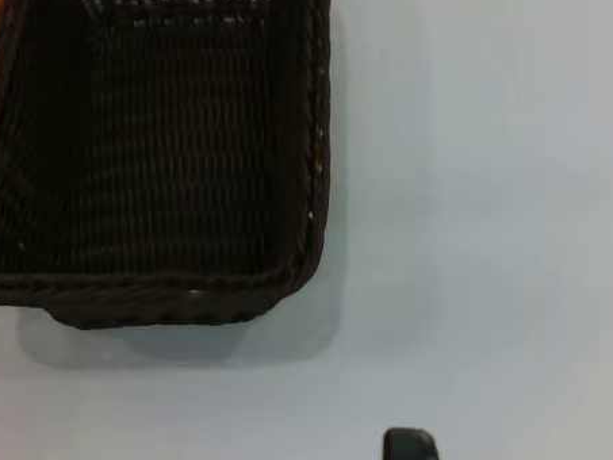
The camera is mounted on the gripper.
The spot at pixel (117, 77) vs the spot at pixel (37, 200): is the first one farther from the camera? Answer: yep
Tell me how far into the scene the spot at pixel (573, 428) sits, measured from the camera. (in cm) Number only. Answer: 46.3
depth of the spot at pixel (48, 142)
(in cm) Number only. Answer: 54.8
